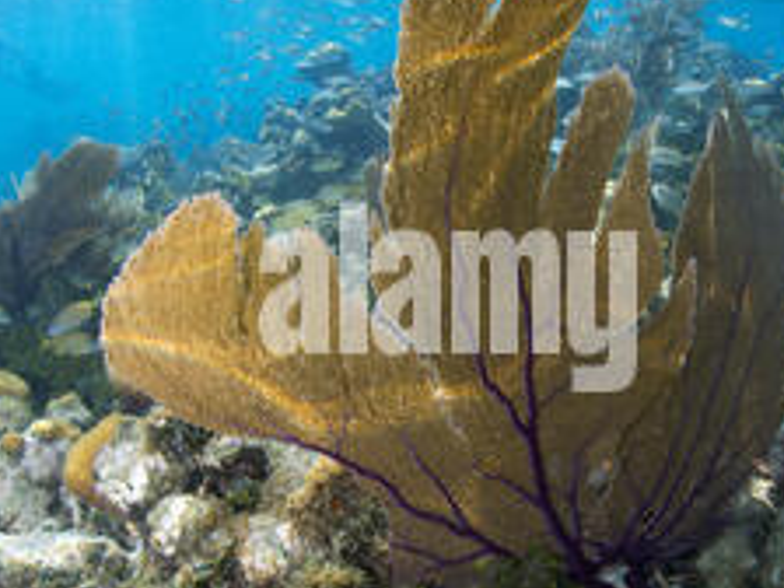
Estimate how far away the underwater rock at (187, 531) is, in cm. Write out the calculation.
Opposite edges: (146, 523), (226, 523)
Physical span ~ 30.8 cm
Apparent span = 226 - 146 = 80 px
Focal length ~ 840 px
Depth = focal length * physical span / apparent span = 840 * 30.8 / 80 = 323.4 cm
